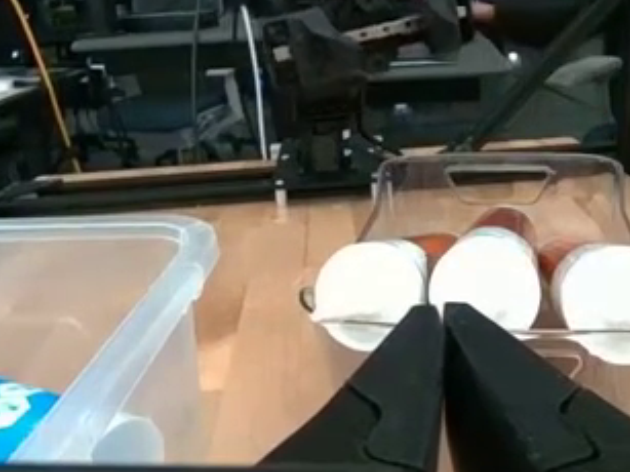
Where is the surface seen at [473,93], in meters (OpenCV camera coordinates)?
(0.314, -0.282, 1.284)

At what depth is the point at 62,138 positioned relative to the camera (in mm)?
2353

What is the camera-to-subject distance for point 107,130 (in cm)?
232.2

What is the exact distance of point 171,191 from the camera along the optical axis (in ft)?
2.659

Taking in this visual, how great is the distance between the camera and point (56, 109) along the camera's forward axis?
2303 mm

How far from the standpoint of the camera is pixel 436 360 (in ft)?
0.266

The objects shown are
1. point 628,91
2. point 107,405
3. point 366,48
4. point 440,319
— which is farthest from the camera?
point 628,91

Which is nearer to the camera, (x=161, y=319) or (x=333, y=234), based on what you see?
(x=161, y=319)

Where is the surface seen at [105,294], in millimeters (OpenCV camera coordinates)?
(-89, 25, 298)

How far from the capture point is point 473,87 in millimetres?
1279

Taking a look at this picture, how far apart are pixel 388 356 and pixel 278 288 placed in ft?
1.538

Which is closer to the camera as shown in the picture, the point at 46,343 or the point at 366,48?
the point at 46,343

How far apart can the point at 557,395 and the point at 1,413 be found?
20.1 cm

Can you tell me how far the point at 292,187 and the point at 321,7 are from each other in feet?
0.802

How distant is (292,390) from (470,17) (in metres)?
0.330

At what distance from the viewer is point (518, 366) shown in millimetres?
78

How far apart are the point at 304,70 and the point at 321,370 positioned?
255mm

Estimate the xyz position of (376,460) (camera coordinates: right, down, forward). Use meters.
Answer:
(0.005, 0.019, 0.058)

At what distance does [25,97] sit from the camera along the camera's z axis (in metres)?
2.365

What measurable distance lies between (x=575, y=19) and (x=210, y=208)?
449 millimetres

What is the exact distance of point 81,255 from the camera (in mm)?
296

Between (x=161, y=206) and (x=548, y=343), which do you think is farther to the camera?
(x=161, y=206)

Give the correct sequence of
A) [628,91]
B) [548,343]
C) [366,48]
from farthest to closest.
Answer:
1. [628,91]
2. [366,48]
3. [548,343]
